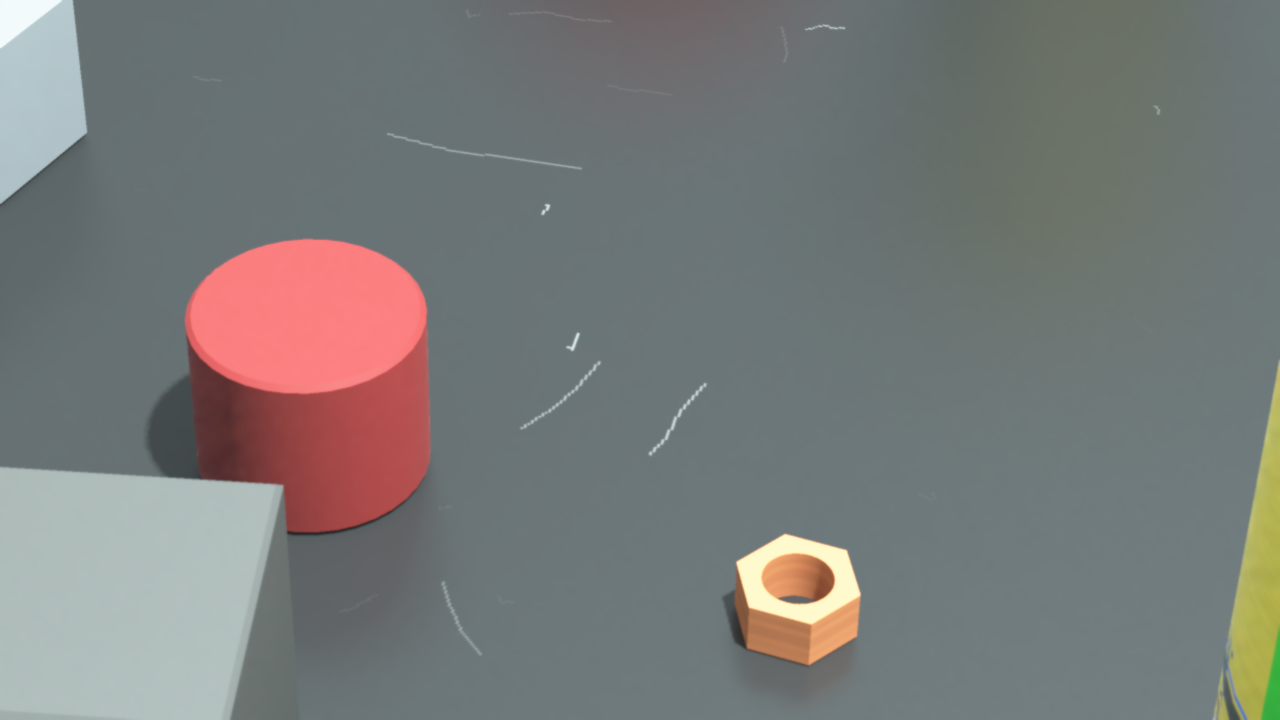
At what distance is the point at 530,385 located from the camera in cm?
52.2

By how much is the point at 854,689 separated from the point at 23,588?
0.128 metres

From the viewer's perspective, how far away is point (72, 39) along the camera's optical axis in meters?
0.555

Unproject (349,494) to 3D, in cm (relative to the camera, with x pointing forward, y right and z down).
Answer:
(49.1, -4.3, 2.0)

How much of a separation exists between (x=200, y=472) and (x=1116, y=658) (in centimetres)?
13.8

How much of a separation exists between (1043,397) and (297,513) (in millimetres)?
118

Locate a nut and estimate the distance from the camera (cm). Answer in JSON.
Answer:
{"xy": [803, 578], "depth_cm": 48.5}

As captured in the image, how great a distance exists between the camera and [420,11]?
599 millimetres

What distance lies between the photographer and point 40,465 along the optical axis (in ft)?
1.659

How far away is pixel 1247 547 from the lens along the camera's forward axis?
0.376m

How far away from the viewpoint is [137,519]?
0.411 metres

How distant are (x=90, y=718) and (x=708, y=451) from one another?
0.485ft

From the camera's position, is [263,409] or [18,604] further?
[263,409]

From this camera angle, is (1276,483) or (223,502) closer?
(1276,483)

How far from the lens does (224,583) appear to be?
40.2 centimetres

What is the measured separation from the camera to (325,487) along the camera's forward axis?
48.9 cm

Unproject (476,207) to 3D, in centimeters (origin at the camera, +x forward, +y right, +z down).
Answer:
(55.6, -2.7, -2.5)

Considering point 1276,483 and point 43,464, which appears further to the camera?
point 43,464
